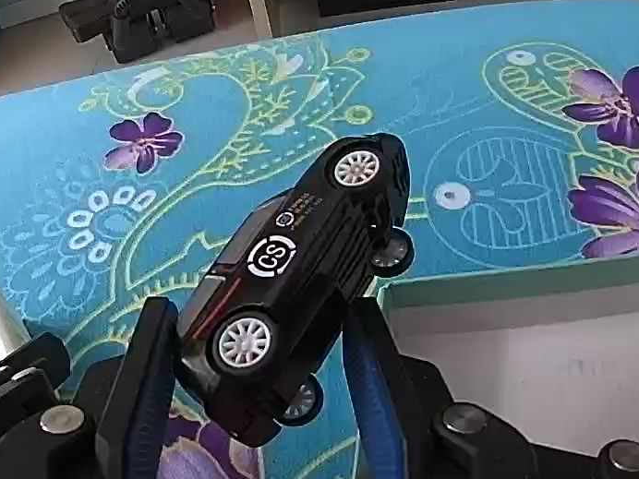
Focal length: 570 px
left or right: which way does the open box at <582, 329> go to reach the black toy car?
left
In terms of width, is the black toy car smaller than 1 cm?
no
hey, quick one: if someone slid the open box at <582, 329> over to the black toy car, would it be getting closer to the camera or farther from it?
closer
